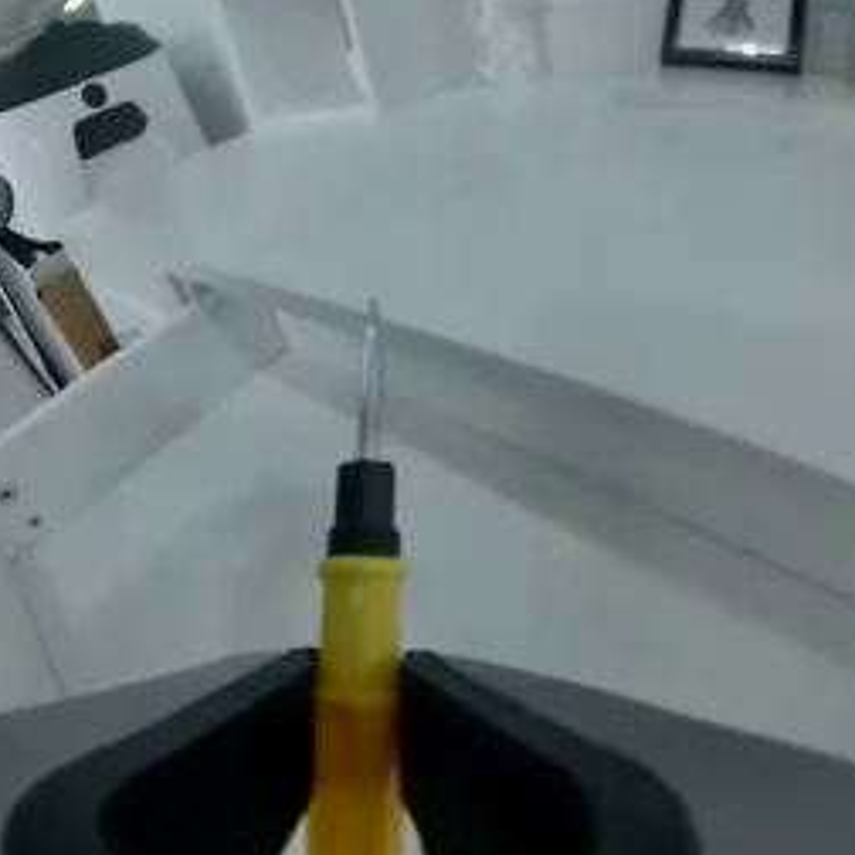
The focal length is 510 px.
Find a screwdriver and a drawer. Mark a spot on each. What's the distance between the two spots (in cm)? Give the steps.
Screwdriver: pixel (354, 792), depth ≈ 9.3 cm
Drawer: pixel (117, 415), depth ≈ 35.0 cm
Difference across the image ≈ 19.6 cm
Depth difference = 35.0 - 9.3 = 25.7 cm
Total distance = √(difference across the image² + depth difference²) = √(19.6² + 25.7²) = 32.3 cm
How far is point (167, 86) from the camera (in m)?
0.975
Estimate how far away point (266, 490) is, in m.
0.320
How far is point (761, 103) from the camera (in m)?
0.327
